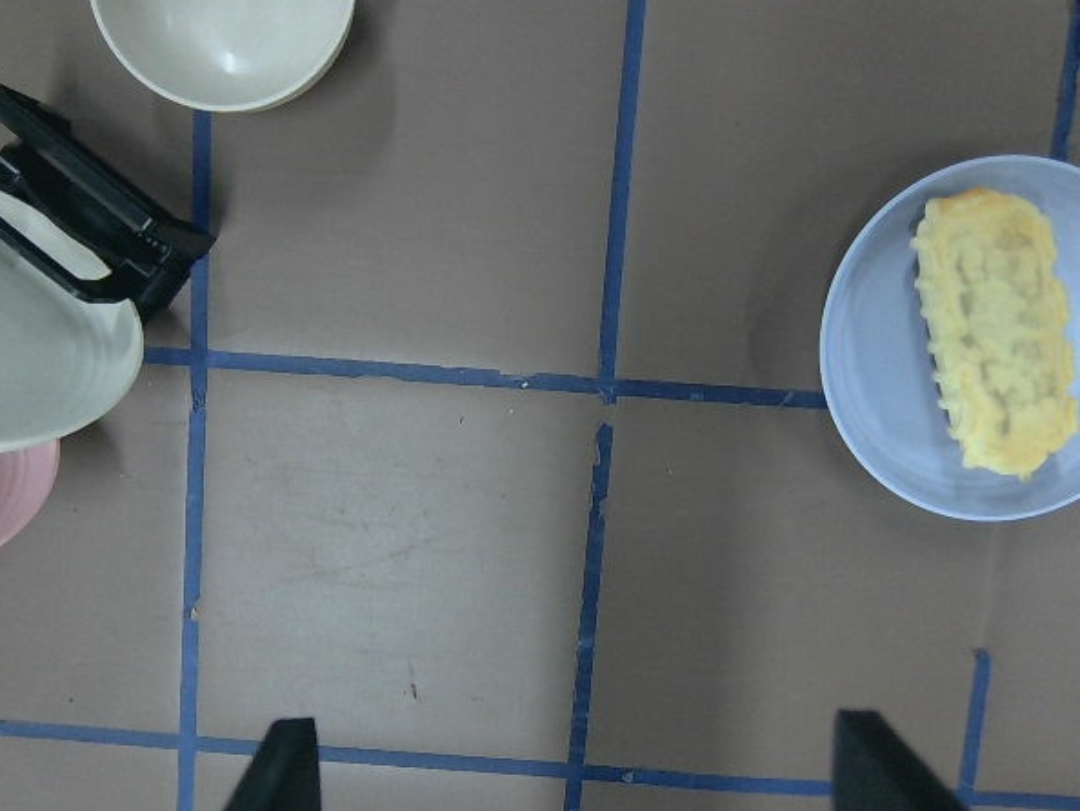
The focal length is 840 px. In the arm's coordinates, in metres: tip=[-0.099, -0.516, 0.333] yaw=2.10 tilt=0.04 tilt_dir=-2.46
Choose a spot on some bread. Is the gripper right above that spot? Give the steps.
Bread: at (991, 357)
Where the gripper would land: (532, 486)
Gap right in the image ≈ 0.239 m
Gap up in the image ≈ 0.070 m
Image right, in the arm's axes = (cos(yaw), sin(yaw)) = (cos(2.10), sin(2.10)) = (-0.505, 0.863)
Image up, in the arm's axes = (-sin(yaw), cos(yaw)) = (-0.863, -0.505)
Move = gap right * image right + gap up * image up = 0.239 * (-0.505, 0.863) + 0.070 * (-0.863, -0.505) = (-0.181, 0.171) m
Goal = tip + move = (-0.099, -0.516) + (-0.181, 0.171) = (-0.280, -0.345) m
Distance to move = sqrt((-0.181)^2 + 0.171^2) = 0.249 m
Lined up (within 0.02 m)? 0.249 >= 0.02, so no
